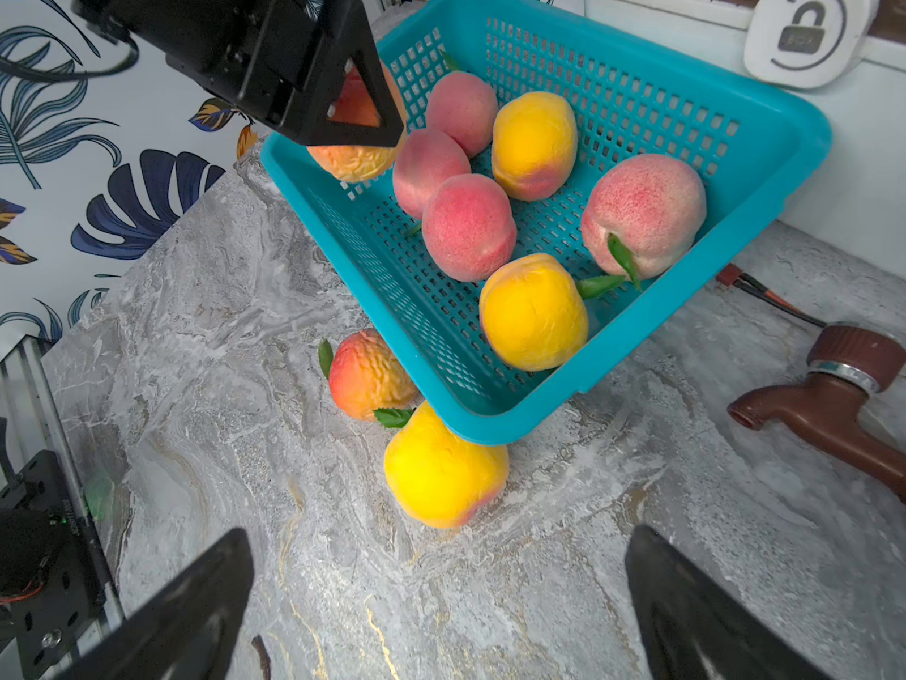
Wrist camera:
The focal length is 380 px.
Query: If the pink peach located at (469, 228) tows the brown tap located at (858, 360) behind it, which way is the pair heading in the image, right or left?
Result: left
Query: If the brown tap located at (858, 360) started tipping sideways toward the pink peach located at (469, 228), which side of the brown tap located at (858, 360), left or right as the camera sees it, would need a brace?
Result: left
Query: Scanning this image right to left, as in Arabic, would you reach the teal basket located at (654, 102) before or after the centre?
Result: before
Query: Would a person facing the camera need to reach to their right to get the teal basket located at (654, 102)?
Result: no
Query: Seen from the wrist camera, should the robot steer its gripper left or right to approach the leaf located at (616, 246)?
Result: right
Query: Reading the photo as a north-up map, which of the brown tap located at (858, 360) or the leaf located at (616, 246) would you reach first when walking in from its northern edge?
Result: the leaf
